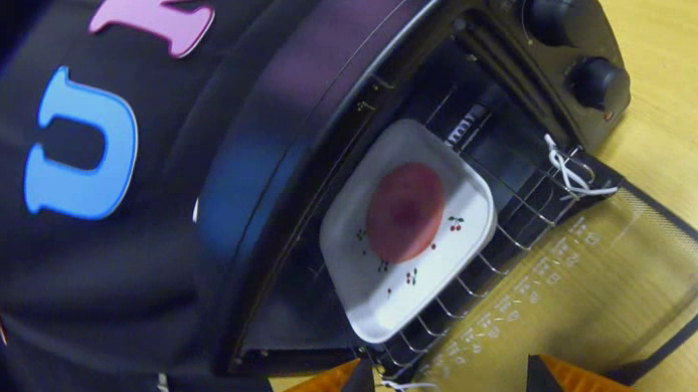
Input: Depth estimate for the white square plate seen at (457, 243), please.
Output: about 7.4 in
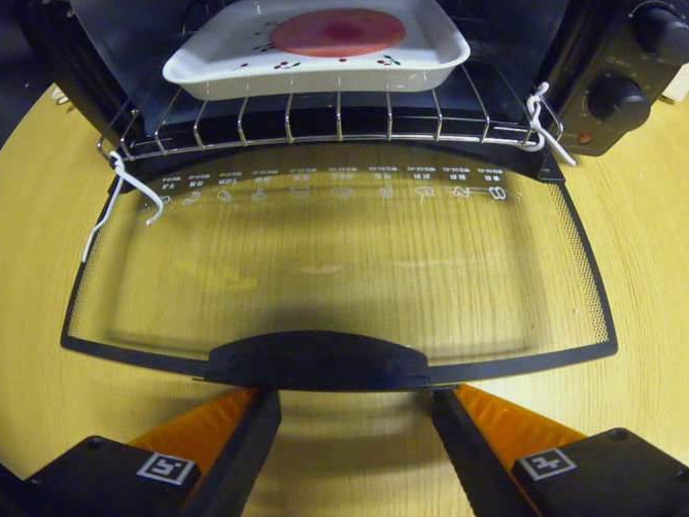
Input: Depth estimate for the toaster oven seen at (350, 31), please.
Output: about 5.9 in
